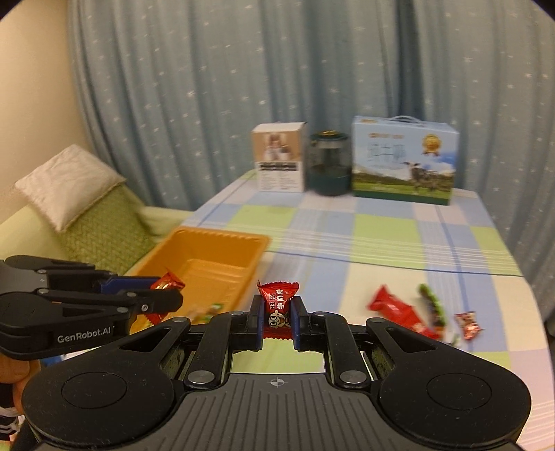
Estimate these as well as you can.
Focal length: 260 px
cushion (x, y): (69, 184)
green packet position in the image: (432, 304)
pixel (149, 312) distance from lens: 16.2 cm
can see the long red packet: yes
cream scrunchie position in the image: no cream scrunchie in this image
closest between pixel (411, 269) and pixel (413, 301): pixel (413, 301)
